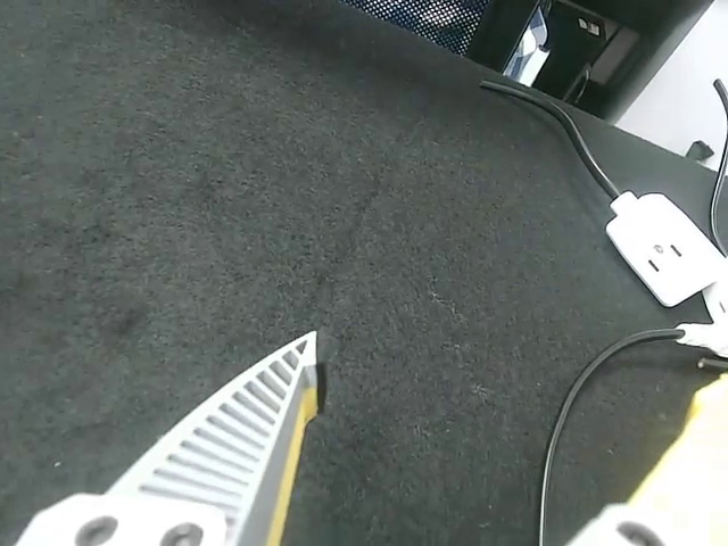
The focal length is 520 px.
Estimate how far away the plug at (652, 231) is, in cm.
24.3
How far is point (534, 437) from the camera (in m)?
0.19
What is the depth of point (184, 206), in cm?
20.6
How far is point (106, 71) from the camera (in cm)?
24.0
